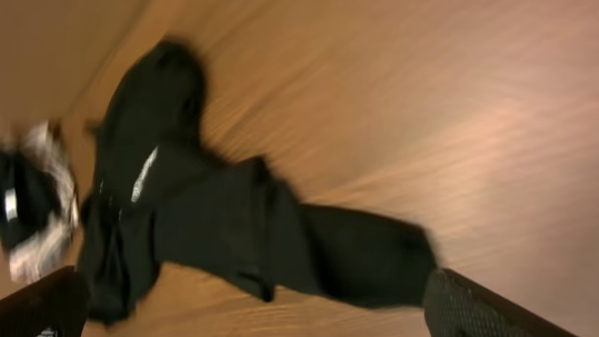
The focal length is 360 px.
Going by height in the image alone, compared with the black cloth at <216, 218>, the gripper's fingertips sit lower.
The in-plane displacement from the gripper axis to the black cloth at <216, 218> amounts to 1.9 in to the left and 6.6 in down.
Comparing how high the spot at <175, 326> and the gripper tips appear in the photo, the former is lower.
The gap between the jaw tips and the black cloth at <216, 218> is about 12.7 in.
